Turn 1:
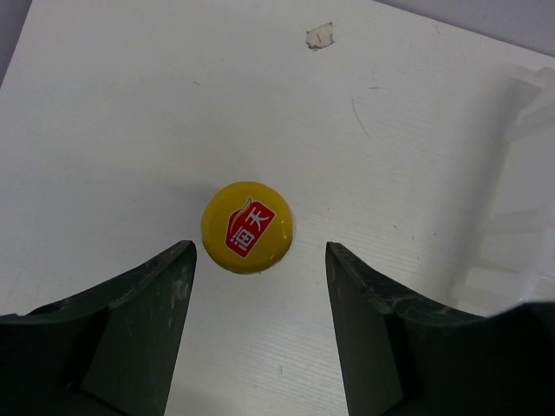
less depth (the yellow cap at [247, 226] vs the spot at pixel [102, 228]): the yellow cap at [247, 226]
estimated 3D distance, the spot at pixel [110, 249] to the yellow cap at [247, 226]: 9.0 inches
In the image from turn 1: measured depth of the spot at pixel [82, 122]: 12.3 inches
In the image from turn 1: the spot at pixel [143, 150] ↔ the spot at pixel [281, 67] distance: 5.9 inches
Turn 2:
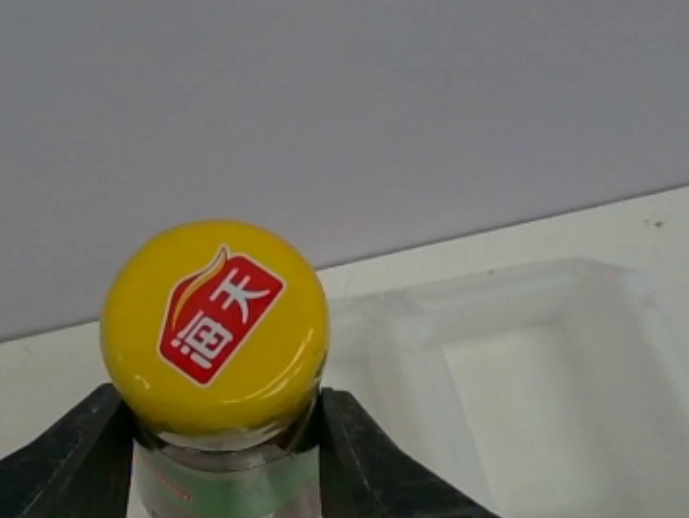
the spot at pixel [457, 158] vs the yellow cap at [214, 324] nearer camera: the yellow cap at [214, 324]
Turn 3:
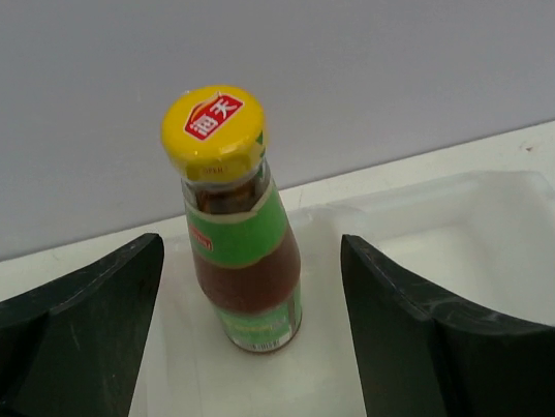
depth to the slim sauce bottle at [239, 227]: 5.6 inches
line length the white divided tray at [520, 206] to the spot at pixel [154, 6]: 9.3 inches
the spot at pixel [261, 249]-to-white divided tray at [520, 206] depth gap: 3.7 inches
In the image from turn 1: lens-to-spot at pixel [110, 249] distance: 12.0 inches
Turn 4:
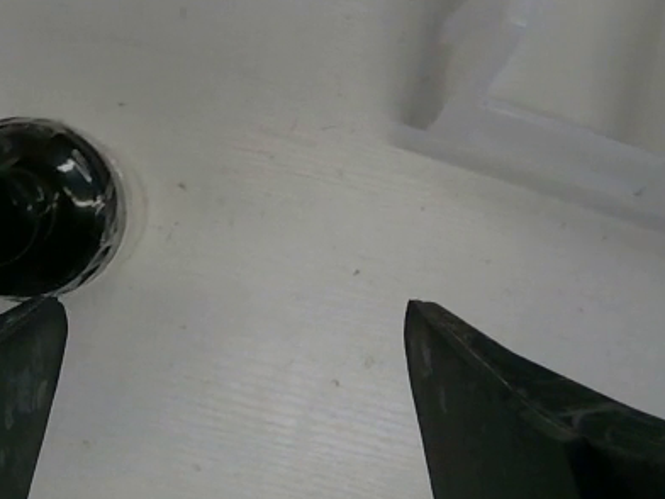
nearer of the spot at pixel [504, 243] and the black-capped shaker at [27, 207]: the black-capped shaker at [27, 207]
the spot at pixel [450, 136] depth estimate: 11.9 inches
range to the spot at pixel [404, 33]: 13.0 inches
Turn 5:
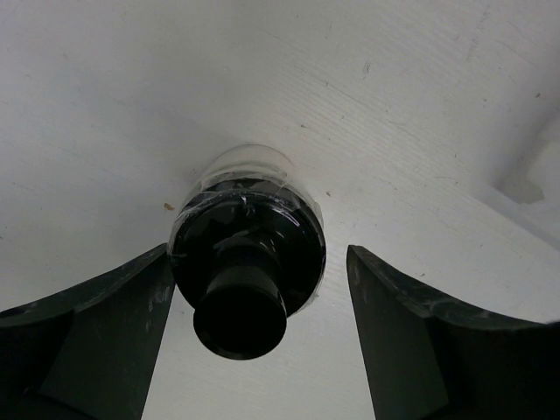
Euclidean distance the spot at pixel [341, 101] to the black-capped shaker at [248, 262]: 5.7 inches
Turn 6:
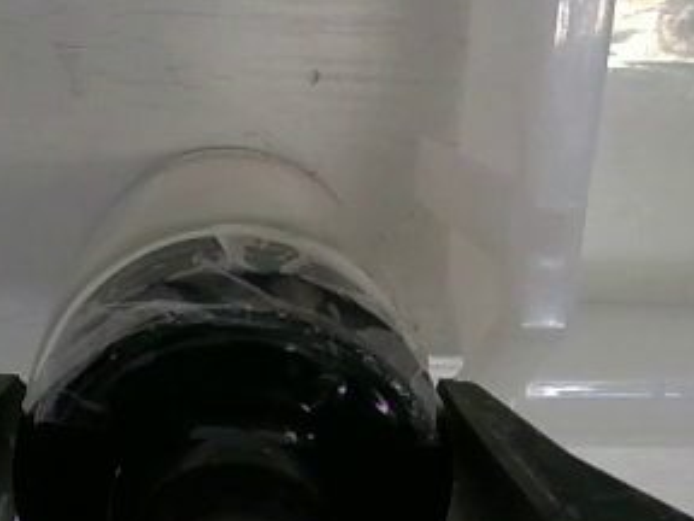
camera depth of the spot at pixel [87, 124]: 8.3 inches
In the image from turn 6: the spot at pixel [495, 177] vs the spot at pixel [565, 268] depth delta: 2.9 inches
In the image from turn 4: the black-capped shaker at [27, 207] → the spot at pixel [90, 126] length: 5.5 inches
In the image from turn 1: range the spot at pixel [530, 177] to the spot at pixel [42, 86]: 18.0 inches
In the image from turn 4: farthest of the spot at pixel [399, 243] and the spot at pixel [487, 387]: the spot at pixel [399, 243]
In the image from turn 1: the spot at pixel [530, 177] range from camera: 12.1 inches
